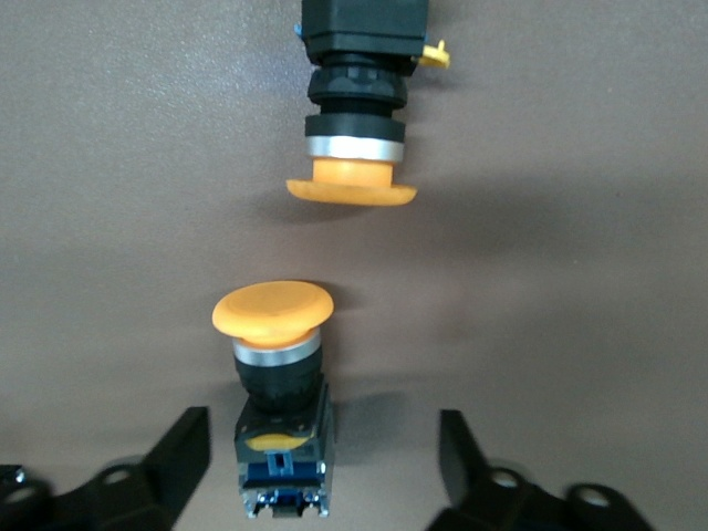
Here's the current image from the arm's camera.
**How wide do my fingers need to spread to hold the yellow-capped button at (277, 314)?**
1.4 inches

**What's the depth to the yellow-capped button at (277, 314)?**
5.0 inches

